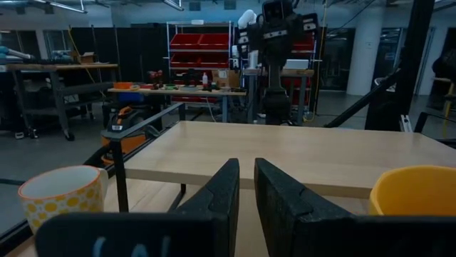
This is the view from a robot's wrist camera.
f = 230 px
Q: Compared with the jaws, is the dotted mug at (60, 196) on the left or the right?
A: left
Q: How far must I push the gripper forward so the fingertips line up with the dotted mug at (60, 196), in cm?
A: approximately 11.8 cm
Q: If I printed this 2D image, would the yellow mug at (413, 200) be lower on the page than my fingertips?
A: yes
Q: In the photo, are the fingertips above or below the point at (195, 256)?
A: above
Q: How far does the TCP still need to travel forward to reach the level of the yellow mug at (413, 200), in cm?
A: approximately 3.3 cm
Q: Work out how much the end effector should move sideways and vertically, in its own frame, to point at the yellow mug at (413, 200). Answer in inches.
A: right by 4.5 in, down by 1.6 in
